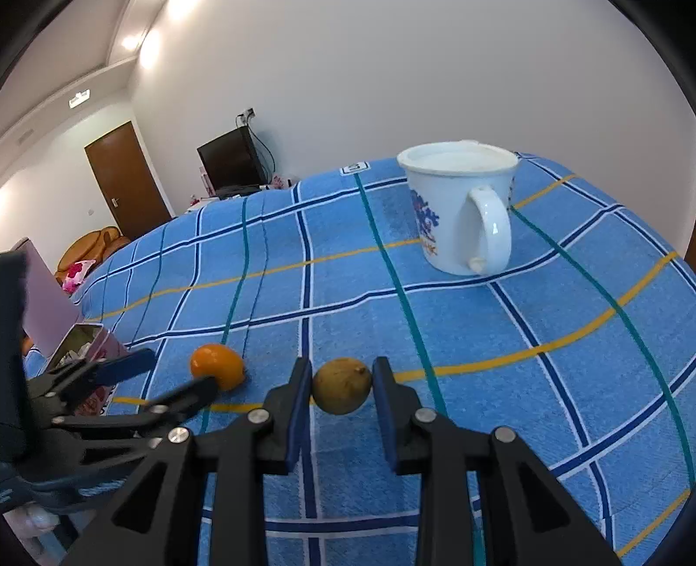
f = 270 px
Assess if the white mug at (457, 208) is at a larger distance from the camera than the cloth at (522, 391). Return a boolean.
True
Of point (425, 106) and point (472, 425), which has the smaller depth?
Point (472, 425).
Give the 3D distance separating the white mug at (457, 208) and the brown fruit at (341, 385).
140 millimetres.
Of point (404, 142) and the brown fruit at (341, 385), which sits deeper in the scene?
Point (404, 142).
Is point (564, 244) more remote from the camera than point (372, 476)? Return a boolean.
True
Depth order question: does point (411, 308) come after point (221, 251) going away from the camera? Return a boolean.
False
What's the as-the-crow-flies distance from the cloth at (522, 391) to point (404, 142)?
1225 millimetres.
